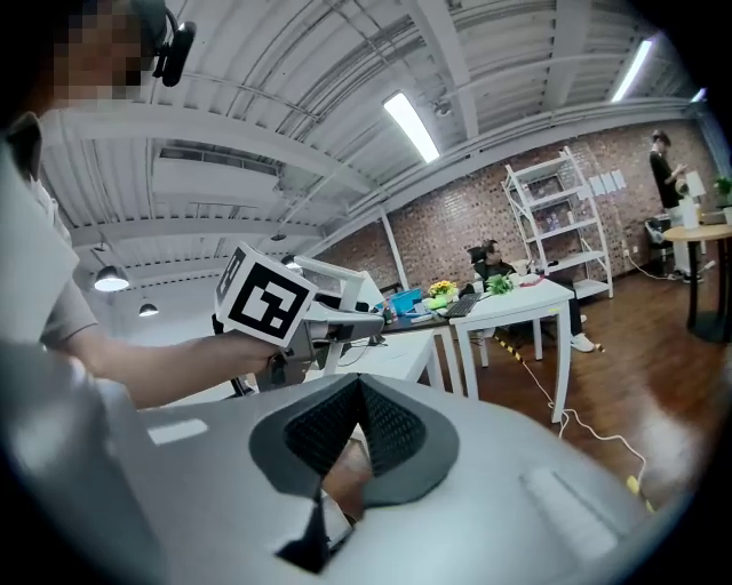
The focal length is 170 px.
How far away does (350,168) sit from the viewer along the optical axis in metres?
2.505

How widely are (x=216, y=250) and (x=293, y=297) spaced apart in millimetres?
4931

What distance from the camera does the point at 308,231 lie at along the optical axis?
4.051 metres

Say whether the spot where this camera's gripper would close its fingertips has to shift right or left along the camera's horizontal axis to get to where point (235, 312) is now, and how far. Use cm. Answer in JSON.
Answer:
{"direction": "left", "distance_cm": 9.5}

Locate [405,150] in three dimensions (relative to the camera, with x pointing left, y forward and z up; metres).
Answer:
(-0.723, 2.363, 2.269)

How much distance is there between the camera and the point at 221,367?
0.145m

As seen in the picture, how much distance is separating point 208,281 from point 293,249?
10.387ft

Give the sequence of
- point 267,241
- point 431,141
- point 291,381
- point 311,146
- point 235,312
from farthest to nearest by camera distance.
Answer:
1. point 267,241
2. point 311,146
3. point 431,141
4. point 291,381
5. point 235,312

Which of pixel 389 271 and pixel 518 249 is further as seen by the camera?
pixel 389 271

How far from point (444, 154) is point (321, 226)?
332.2cm

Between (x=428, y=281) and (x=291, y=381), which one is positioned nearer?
(x=291, y=381)

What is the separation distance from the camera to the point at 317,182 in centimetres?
262.3

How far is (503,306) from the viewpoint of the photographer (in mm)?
713

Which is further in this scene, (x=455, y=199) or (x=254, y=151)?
(x=455, y=199)

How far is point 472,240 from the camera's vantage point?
2.537 meters

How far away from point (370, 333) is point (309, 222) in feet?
14.111

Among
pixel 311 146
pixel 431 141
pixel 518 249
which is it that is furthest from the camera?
pixel 518 249

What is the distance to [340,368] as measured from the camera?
67.2 centimetres

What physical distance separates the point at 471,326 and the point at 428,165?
8.783 feet

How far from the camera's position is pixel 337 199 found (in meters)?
3.281

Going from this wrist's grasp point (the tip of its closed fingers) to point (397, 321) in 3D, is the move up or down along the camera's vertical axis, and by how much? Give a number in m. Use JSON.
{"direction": "down", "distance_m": 0.198}

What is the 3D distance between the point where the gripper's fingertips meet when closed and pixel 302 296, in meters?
0.075

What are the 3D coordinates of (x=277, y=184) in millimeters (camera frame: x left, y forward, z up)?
(1317, 2309, 1612)

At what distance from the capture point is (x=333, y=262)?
14.457 ft

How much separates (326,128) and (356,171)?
104.9cm

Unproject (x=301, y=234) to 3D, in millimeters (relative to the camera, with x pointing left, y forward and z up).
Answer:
(1424, 3864, 1246)

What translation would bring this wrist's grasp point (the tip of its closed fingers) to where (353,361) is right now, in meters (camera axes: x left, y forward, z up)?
(0.026, 0.597, -0.265)
